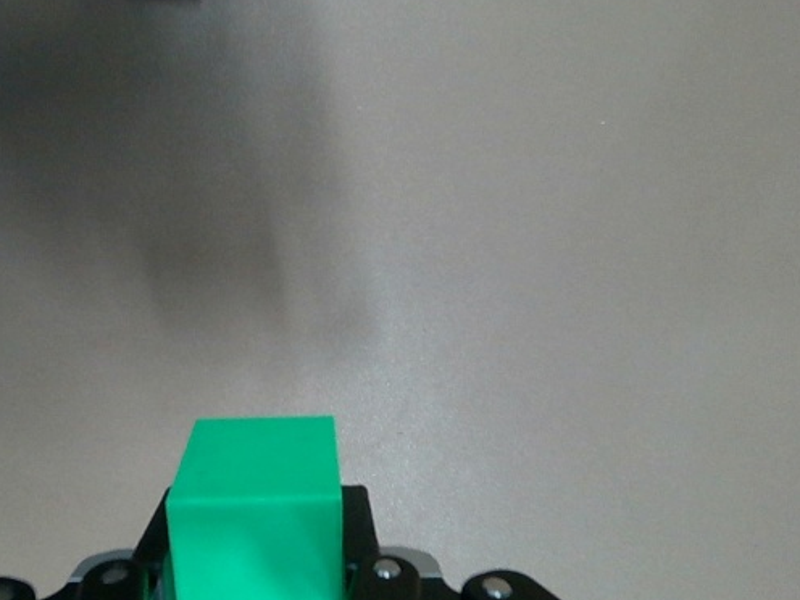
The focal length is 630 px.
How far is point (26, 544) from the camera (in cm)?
26.6
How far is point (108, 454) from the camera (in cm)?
26.3
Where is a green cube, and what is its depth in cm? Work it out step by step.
Position in the image: (258, 549)
Endpoints: (170, 531), (341, 527)
Size in the image = sqrt((341 - 170)^2 + (531 - 527)^2) = 171 px
Physical size: about 3.5 cm
Distance from the camera = focal length * physical size / size in the image = 630 * 3.5 / 171 = 12.9 cm
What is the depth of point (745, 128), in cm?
25.2
